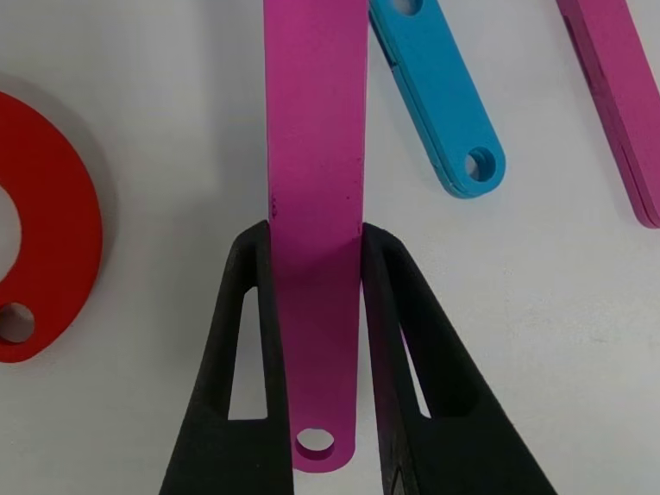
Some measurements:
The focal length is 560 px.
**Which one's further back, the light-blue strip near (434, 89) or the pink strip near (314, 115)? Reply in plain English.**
The light-blue strip is farther.

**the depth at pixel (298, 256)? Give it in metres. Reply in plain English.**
Pixel (298, 256) sits about 0.117 meters away.

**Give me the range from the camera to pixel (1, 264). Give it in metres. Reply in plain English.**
That's 0.124 meters.

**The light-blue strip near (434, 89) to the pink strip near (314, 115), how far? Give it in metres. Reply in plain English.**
Best guess: 0.061 meters.

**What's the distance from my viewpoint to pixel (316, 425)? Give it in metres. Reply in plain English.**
Its depth is about 0.128 meters.

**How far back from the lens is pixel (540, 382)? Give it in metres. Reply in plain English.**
Maybe 0.177 meters.

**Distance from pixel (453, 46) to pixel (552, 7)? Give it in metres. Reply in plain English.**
About 0.046 meters.

